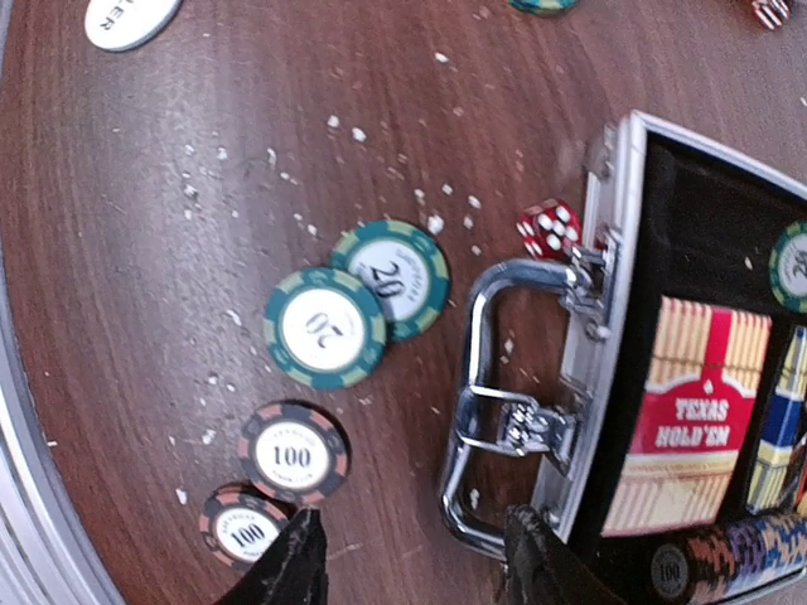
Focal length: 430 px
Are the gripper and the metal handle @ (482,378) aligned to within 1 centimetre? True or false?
False.
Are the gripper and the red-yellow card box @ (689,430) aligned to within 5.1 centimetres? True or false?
False.
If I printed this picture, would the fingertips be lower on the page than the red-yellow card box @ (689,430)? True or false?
True.
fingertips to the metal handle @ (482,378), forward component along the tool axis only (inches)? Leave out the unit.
2.1
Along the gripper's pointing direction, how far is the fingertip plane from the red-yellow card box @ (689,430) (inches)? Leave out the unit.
1.5
